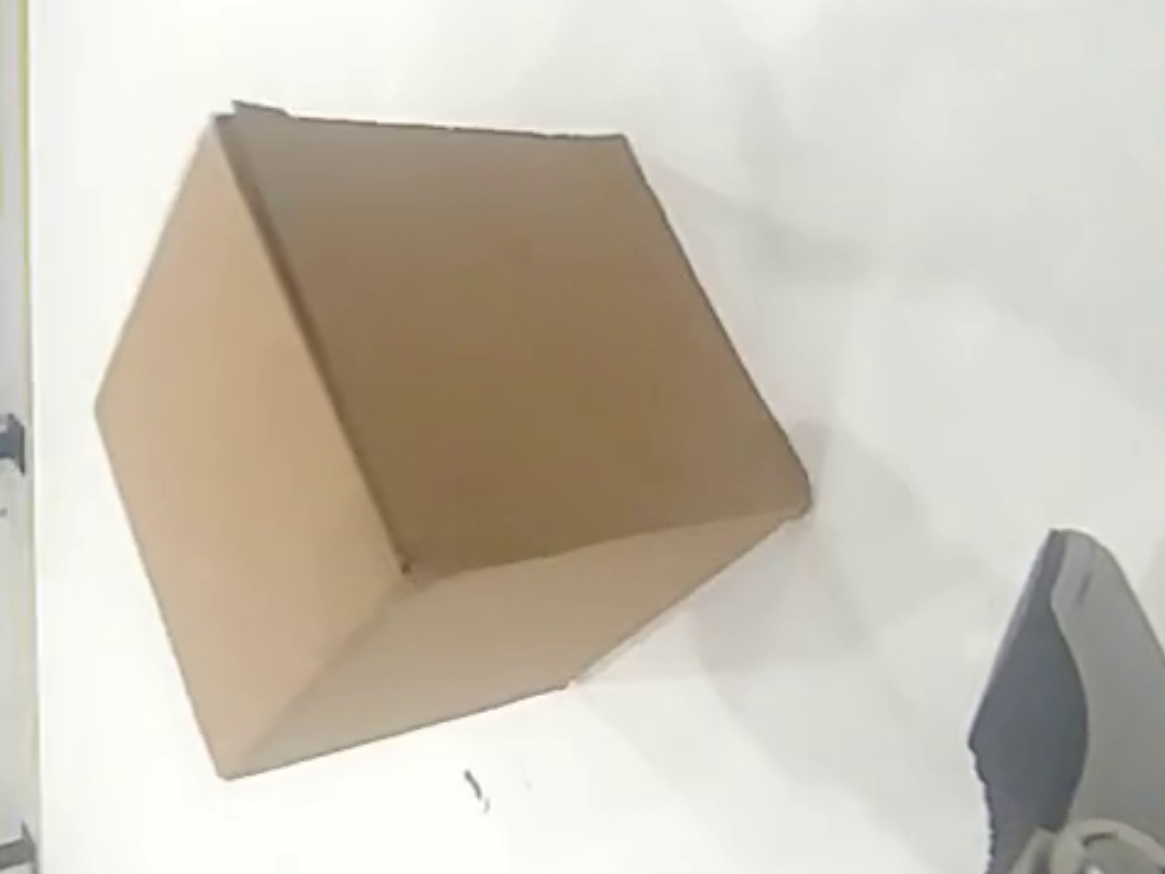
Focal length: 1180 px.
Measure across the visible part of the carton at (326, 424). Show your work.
Physical span: about 11.0 cm
Edge pixels: (118, 496), (706, 293)
Span in pixels = sqrt((706 - 118)^2 + (496 - 293)^2) = 622 px
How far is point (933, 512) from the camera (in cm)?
17.4
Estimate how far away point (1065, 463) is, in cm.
15.6
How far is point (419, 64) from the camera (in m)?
0.271
